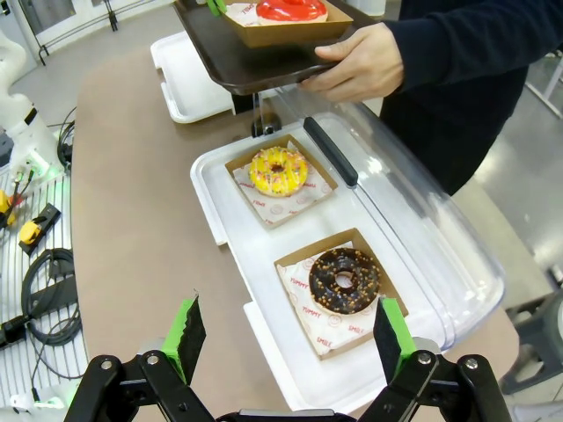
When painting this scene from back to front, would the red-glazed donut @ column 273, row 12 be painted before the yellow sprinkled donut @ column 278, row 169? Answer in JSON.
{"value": "no"}

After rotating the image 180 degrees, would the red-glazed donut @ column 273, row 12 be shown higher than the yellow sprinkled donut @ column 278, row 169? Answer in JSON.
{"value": "no"}

